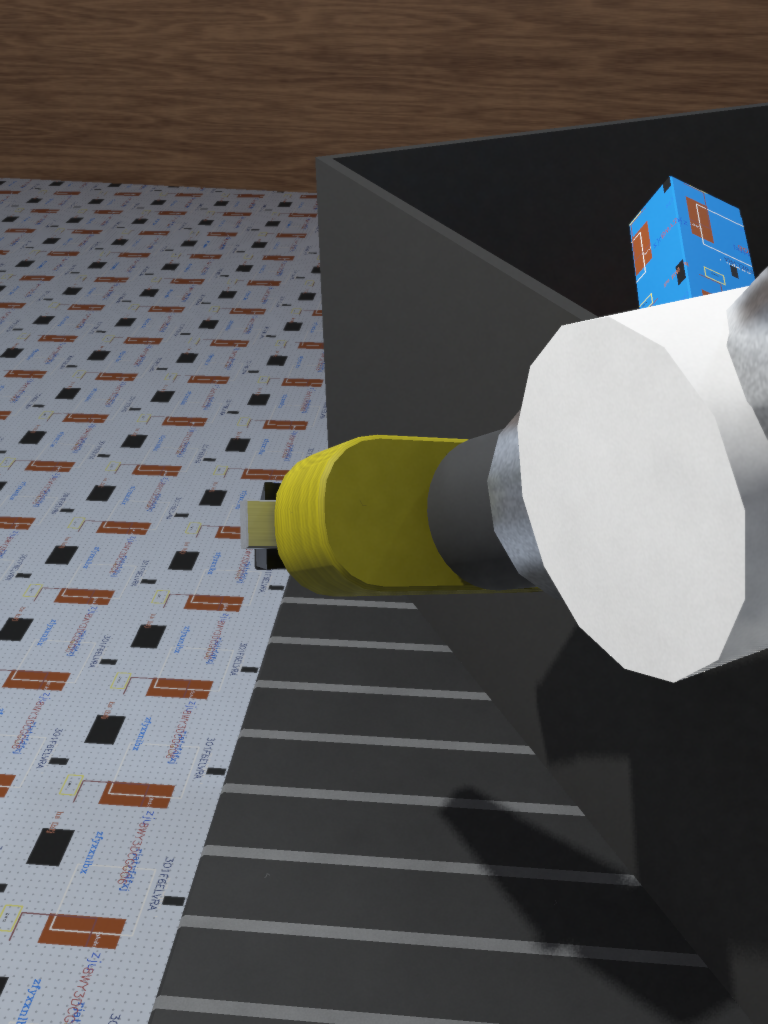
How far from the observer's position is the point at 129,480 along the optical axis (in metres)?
2.084

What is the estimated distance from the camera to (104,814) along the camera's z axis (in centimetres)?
137.6

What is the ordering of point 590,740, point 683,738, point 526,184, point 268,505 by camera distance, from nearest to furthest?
point 268,505, point 683,738, point 590,740, point 526,184

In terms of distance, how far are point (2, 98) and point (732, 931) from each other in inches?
155.08

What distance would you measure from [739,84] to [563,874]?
10.628ft

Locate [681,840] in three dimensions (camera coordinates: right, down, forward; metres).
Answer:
(0.113, 0.125, 0.439)

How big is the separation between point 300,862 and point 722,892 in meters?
0.173

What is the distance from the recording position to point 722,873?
1.370ft

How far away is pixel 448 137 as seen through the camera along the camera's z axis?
352.7 cm

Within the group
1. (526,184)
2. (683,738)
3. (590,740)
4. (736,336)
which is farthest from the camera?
(526,184)

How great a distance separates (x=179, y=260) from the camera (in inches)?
123.93

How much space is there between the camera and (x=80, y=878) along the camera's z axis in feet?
4.241

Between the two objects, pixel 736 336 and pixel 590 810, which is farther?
pixel 590 810

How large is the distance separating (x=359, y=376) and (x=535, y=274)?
0.495 feet

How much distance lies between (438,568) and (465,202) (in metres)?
0.392

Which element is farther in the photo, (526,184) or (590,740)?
(526,184)

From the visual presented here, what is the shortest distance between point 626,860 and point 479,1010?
0.095m

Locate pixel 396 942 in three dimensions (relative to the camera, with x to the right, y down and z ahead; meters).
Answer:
(0.005, 0.169, 0.454)

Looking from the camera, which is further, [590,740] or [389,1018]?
[590,740]

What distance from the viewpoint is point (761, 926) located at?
1.319ft

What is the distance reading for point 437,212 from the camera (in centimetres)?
67.8

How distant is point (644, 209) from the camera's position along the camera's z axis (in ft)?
1.985

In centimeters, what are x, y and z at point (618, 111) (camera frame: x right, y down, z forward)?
(68.6, -117.1, 337.9)
